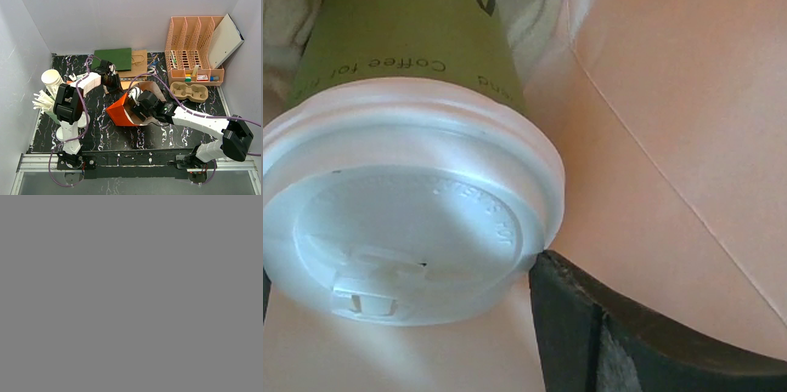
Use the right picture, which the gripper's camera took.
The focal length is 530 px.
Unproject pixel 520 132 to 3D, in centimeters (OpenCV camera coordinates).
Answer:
(-0.2, -1.5, 12.4)

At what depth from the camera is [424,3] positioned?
6.25 inches

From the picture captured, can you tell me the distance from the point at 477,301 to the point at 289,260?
52 mm

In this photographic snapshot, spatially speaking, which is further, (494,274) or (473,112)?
(494,274)

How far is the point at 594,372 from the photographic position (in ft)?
0.326

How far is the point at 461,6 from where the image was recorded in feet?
0.546

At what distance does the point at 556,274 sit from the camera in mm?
125

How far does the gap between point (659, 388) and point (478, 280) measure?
7.3 centimetres

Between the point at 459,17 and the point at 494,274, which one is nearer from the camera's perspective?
the point at 494,274

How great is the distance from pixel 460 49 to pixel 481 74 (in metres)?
0.011

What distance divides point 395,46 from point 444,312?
0.075 meters

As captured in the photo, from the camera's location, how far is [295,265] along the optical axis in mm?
126

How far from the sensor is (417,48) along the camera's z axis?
0.457 feet

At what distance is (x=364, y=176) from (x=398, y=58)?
0.039 metres

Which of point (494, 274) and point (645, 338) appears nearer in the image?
point (645, 338)

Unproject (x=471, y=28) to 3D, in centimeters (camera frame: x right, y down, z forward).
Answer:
(-1.7, -5.1, 15.9)

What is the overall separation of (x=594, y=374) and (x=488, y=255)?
0.045 meters

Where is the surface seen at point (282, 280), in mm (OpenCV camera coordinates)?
(-64, 23, 131)

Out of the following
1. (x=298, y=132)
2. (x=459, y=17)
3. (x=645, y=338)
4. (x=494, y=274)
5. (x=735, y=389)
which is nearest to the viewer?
(x=735, y=389)

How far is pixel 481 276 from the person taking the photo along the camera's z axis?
140 millimetres

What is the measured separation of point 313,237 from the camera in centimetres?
12.3

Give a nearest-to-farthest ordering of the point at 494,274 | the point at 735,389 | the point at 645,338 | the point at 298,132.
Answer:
the point at 735,389 → the point at 645,338 → the point at 298,132 → the point at 494,274

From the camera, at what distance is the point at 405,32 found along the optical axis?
0.475ft
